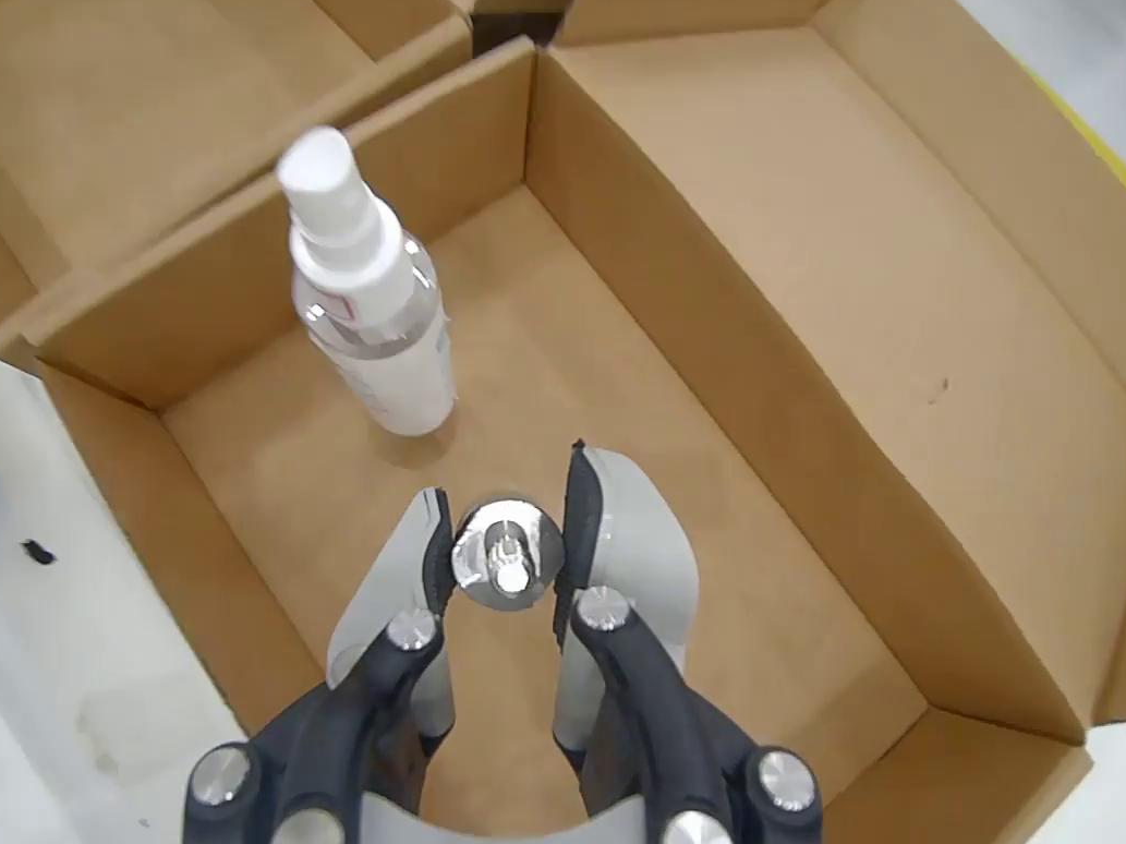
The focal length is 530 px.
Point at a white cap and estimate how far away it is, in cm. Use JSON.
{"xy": [334, 199], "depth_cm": 9.9}
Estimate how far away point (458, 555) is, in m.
0.110
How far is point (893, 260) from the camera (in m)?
0.210
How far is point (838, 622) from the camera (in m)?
0.224
